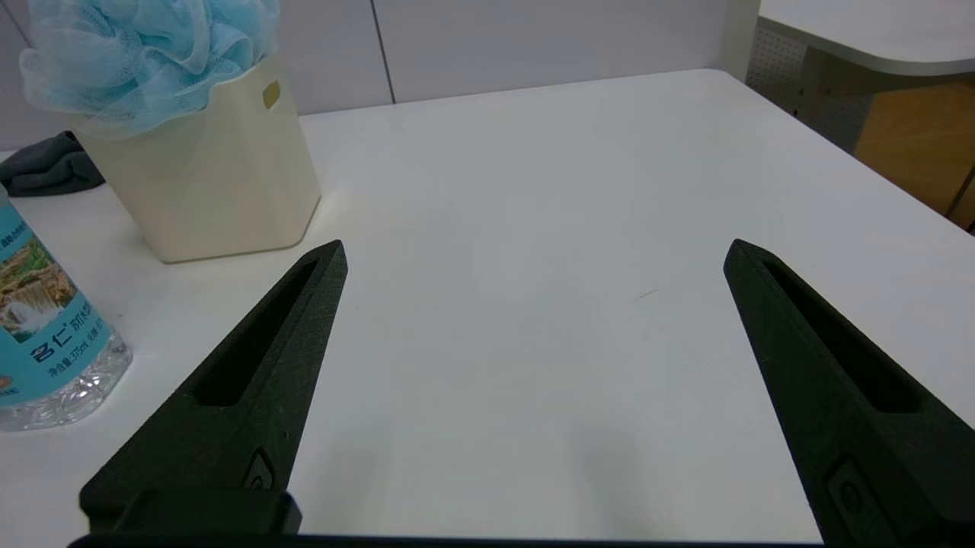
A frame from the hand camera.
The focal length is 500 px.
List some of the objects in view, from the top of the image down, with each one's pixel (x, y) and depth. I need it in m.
1. dark gray cloth: [57, 164], 0.486 m
2. beige plastic bin: [235, 174], 0.330 m
3. clear plastic water bottle: [59, 361], 0.242 m

